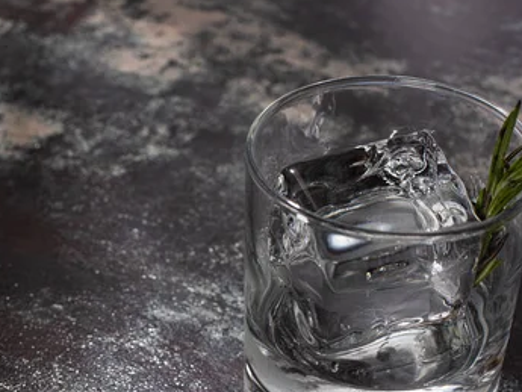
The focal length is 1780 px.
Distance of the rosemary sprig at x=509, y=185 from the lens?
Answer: 51.6 centimeters
